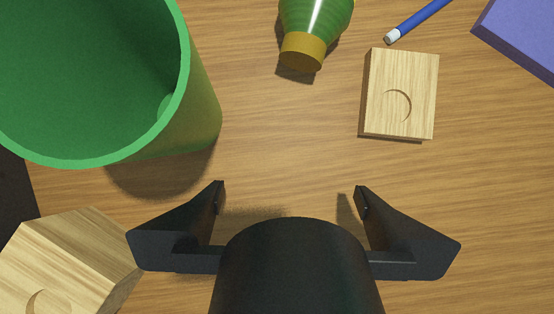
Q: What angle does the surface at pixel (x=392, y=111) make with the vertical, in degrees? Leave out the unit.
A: 90
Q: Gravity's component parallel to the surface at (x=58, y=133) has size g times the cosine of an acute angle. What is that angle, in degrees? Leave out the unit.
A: 6
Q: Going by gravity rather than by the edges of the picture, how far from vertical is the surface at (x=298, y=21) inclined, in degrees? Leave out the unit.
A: 50
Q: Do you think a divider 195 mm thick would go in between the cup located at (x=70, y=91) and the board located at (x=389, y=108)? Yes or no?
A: No
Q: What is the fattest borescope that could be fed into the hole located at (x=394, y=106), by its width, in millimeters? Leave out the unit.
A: 25
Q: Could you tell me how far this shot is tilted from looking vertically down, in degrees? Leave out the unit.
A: 2
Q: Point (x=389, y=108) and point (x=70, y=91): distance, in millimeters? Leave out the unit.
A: 190
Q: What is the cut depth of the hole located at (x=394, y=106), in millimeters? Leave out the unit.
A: 3
